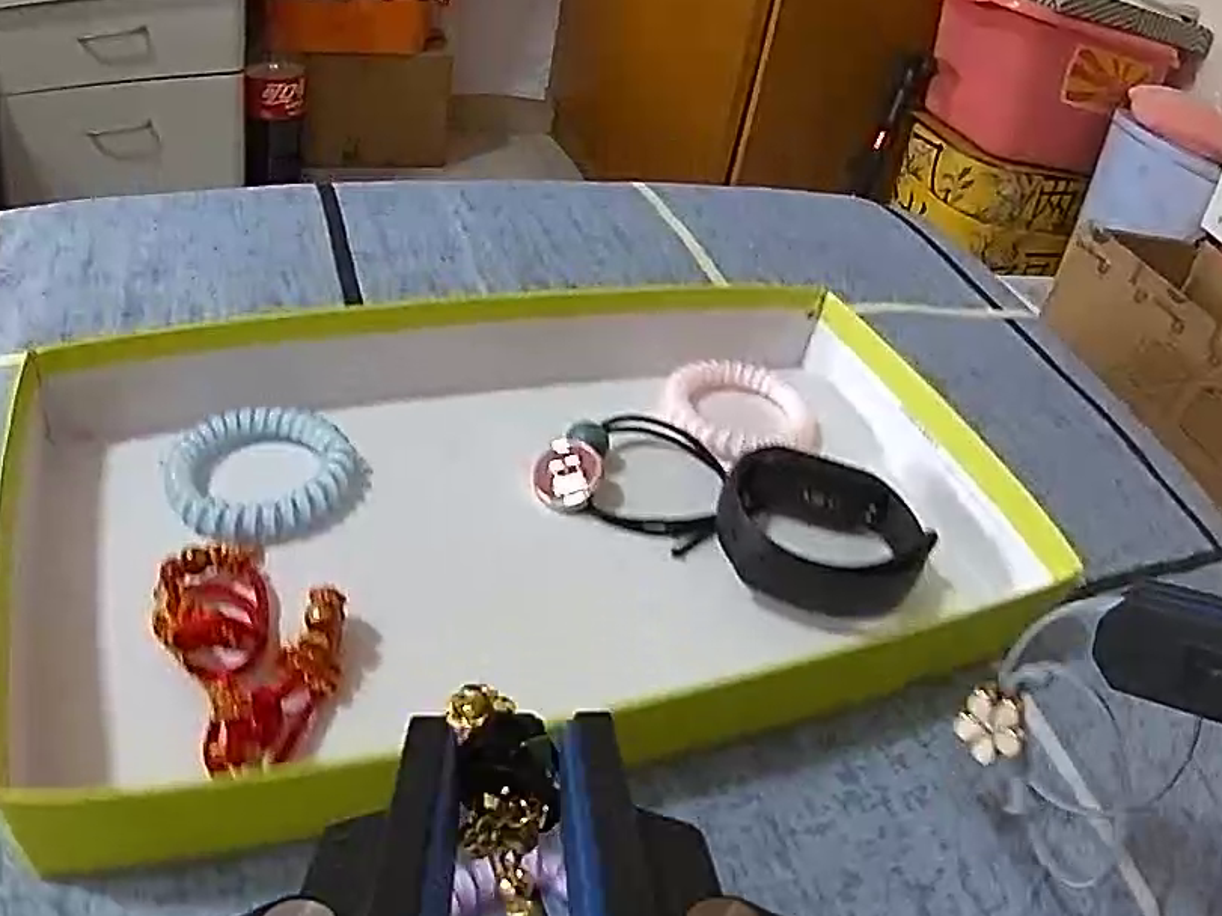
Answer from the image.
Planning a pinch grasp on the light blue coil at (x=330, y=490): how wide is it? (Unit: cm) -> 5.6 cm.
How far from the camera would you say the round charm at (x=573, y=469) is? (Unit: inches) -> 10.3 in.
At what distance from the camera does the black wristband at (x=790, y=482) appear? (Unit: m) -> 0.264 m.
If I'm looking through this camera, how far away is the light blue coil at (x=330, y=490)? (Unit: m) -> 0.248 m.
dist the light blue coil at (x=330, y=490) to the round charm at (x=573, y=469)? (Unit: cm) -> 6.8 cm.
